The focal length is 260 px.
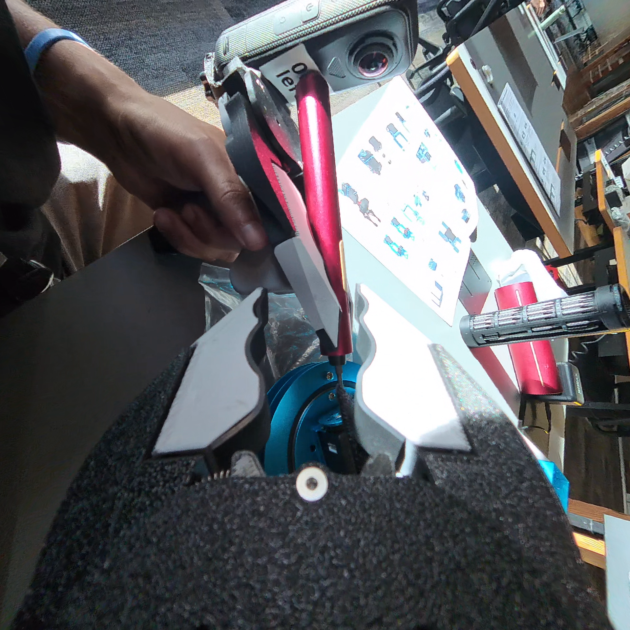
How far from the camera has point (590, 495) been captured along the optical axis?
7.666 ft

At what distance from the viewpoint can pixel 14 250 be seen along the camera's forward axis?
0.163 meters

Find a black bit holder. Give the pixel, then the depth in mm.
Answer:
[545,320], 345 mm

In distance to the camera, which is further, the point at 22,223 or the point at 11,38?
the point at 22,223

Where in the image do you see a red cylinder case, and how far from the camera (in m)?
[536,367], 0.460 m

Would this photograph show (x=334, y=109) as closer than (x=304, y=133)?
No

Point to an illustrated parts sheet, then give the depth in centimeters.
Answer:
(409, 198), 43.1 centimeters

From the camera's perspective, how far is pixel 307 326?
0.280 m

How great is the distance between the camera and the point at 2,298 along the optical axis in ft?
0.543

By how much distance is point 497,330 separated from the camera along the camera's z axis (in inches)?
15.46

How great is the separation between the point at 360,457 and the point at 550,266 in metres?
3.050

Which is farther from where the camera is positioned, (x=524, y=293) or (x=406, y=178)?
(x=524, y=293)

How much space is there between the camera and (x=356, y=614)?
37 millimetres

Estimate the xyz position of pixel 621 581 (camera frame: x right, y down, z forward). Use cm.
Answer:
(88.8, 77.2, 76.5)

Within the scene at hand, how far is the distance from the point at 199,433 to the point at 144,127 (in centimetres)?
17.0

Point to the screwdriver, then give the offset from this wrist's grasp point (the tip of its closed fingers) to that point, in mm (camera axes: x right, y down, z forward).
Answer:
[320,204], offset (4, -47, -3)

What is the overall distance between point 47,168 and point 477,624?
0.827 ft

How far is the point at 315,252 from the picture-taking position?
0.142 m

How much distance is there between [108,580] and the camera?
0.040 metres

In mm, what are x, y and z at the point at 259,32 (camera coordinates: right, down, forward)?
(-30, -151, 141)

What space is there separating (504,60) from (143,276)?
4.837 feet
